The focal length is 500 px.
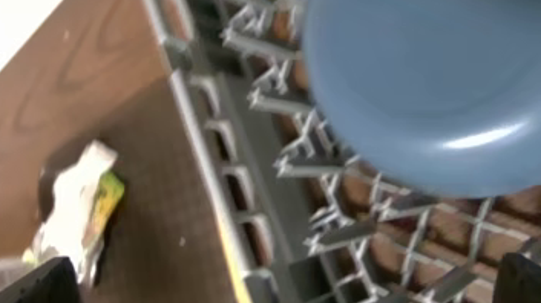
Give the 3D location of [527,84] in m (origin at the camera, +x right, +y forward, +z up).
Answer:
(0.119, 0.222, 0.031)

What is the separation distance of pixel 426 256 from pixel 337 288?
0.07 meters

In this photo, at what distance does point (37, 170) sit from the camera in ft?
2.19

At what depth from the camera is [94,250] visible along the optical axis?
561 mm

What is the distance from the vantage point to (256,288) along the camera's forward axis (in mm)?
332

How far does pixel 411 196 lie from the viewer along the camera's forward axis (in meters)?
0.34

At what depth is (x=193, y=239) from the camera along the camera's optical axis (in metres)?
0.49

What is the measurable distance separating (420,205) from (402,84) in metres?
0.11

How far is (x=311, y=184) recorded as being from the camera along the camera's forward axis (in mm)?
412

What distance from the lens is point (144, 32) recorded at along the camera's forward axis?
0.55 meters

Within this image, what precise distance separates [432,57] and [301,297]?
0.20 m

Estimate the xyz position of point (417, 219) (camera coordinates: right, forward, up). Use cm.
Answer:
(10.6, 35.8, -4.9)

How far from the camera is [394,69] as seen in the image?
0.26m

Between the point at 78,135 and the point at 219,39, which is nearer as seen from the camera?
the point at 219,39

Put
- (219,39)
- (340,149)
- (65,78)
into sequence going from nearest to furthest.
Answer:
(340,149), (219,39), (65,78)

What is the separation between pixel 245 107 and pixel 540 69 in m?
0.24

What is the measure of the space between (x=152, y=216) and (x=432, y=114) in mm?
357

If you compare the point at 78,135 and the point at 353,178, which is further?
the point at 78,135

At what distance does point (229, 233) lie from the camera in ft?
1.11

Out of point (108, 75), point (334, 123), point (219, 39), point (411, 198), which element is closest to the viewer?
point (334, 123)

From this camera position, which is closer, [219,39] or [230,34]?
[230,34]

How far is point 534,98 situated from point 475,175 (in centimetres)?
4.9

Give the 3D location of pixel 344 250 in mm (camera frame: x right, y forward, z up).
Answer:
(57, 389, -76)
